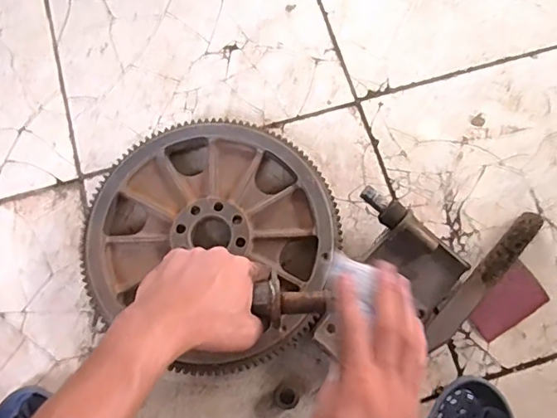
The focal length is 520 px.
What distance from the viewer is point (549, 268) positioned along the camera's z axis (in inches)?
26.54

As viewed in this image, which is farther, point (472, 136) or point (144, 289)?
point (472, 136)

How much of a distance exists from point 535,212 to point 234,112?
0.437m

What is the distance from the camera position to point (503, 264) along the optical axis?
2.101 ft

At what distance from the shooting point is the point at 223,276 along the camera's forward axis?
0.411 metres

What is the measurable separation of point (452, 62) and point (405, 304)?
481 mm

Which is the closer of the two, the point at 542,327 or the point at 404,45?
the point at 542,327

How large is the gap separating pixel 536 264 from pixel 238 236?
39.1cm

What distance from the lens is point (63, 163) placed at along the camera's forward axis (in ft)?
2.422

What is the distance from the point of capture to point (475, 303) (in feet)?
2.116

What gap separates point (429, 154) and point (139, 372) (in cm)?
52.2

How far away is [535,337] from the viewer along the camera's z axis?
0.650 m

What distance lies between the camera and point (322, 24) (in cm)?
77.7

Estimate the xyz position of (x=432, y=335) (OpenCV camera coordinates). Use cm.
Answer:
(19.3, 15.9, 64.7)

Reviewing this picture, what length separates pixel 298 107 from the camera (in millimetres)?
748

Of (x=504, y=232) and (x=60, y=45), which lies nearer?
(x=504, y=232)

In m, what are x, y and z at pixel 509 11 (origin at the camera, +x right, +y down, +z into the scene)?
(0.349, -0.299, 0.781)

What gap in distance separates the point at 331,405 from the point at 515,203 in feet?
1.511

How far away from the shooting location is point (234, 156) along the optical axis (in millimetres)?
683

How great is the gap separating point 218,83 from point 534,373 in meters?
0.577

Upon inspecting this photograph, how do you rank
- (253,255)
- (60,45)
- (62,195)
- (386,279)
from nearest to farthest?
(386,279) < (253,255) < (62,195) < (60,45)

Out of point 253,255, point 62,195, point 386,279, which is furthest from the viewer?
point 62,195

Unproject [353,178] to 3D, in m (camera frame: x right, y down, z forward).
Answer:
(0.104, -0.042, 0.717)
